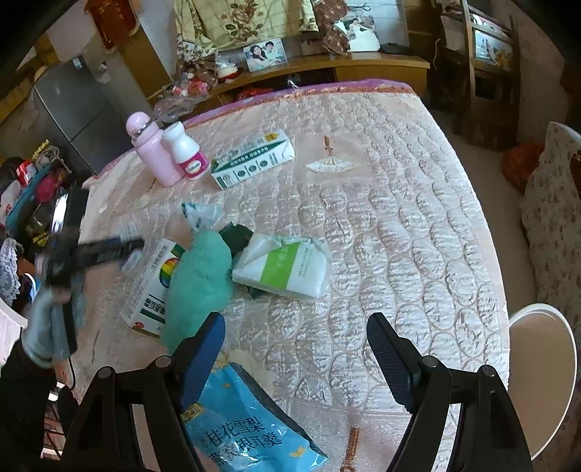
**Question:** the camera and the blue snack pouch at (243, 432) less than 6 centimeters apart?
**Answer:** no

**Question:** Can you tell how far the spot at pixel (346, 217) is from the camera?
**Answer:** It's roughly 23.2 centimeters from the lens.

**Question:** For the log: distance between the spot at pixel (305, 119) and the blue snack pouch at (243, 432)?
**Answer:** 46.9 centimeters or so.

